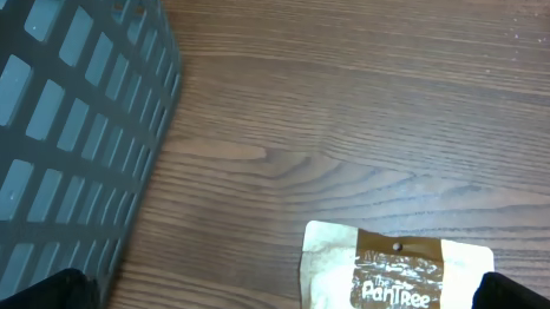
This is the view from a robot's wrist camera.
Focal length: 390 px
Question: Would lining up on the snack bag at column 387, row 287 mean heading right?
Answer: Yes

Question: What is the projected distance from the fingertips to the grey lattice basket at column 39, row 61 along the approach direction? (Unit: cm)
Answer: 9.4

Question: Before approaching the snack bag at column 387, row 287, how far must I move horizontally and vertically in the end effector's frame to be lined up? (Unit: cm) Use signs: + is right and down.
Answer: [9.4, 16.3]

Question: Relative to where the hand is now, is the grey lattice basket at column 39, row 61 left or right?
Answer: left

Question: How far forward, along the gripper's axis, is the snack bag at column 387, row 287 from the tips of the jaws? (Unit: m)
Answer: 0.166

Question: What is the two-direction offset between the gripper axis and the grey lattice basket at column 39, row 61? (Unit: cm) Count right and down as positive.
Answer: [-10.1, -3.7]

